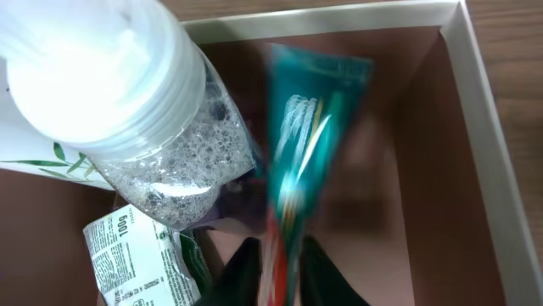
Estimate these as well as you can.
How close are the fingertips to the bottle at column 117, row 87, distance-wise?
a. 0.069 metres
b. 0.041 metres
a

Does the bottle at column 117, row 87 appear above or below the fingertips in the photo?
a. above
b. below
a

